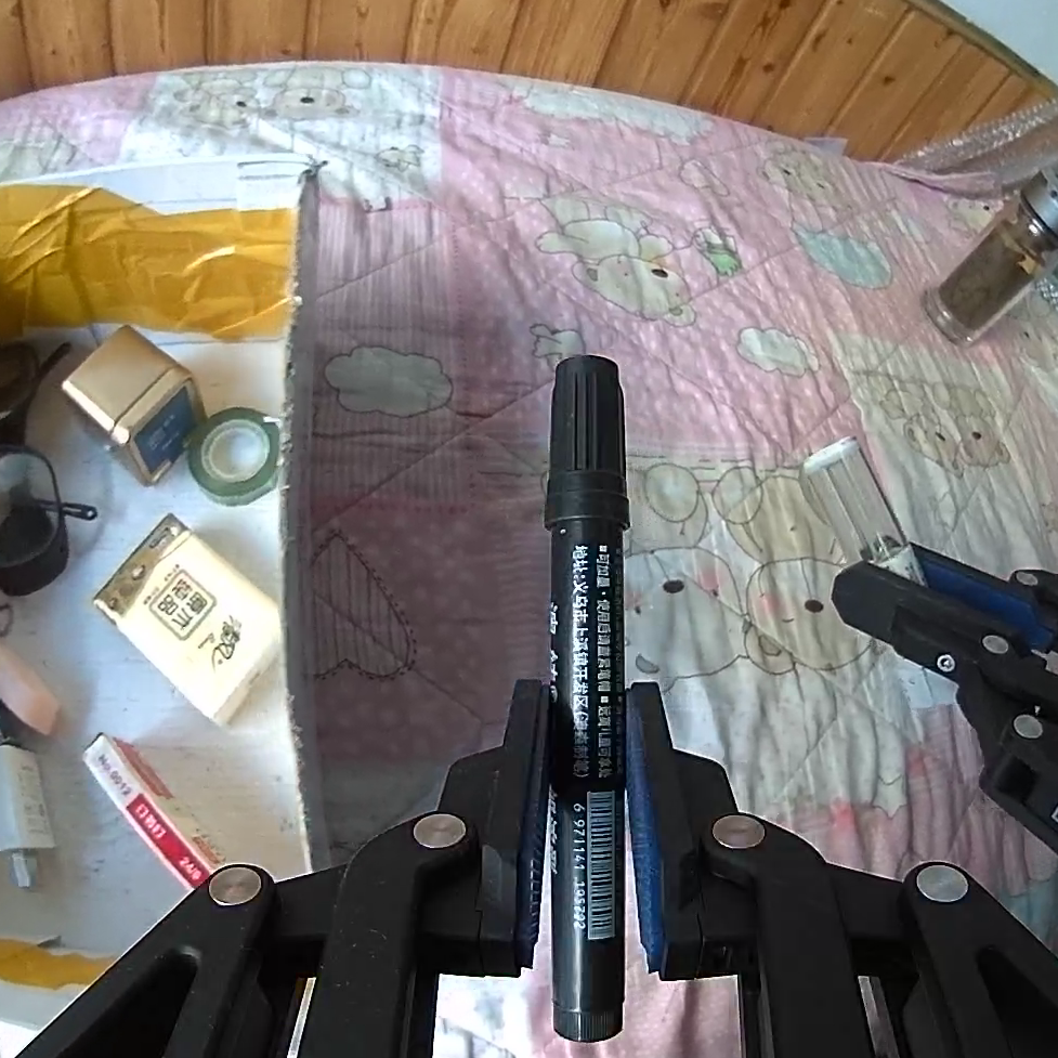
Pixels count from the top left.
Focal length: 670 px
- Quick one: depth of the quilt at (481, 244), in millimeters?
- 386 millimeters or so.
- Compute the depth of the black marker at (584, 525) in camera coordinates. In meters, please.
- Looks like 0.119 meters.
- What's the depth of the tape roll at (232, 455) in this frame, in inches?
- The tape roll at (232, 455) sits about 11.0 inches away.
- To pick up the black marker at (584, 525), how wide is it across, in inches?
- About 0.5 inches.
